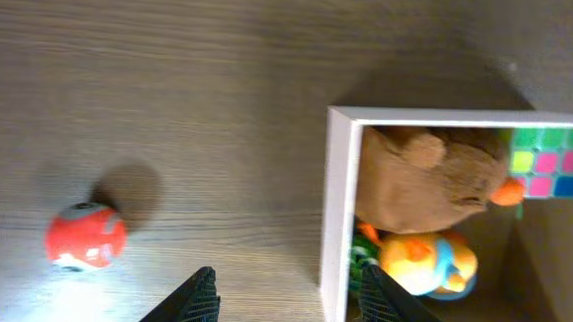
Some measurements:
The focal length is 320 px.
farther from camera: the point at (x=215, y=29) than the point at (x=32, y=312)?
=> no
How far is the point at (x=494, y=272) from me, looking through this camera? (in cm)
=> 31.9 centimeters
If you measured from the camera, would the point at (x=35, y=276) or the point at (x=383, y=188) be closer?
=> the point at (x=383, y=188)
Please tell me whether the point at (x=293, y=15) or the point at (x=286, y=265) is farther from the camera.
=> the point at (x=286, y=265)
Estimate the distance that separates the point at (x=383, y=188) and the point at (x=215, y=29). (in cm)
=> 19.0 centimeters
